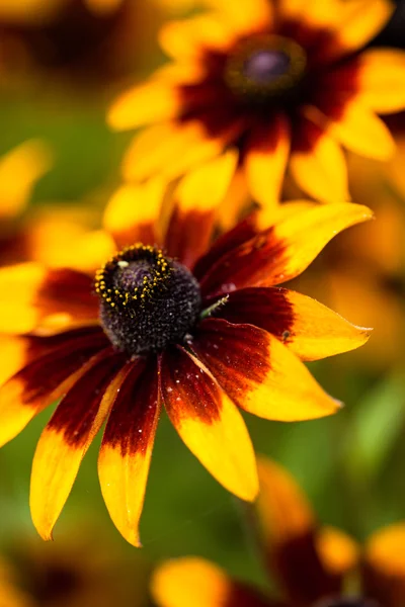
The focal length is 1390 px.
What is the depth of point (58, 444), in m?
0.232
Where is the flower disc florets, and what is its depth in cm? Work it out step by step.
Location: (146, 299)
Endpoints: (122, 251), (168, 343)
Size in pixels = √((168 - 122)² + (343 - 251)²) = 103 px
Real size ≈ 1.8 cm
Distance = focal length × real size / size in pixels = 1390 × 1.8 / 103 = 24.3 cm
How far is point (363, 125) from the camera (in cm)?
26.6
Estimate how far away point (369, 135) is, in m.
0.264
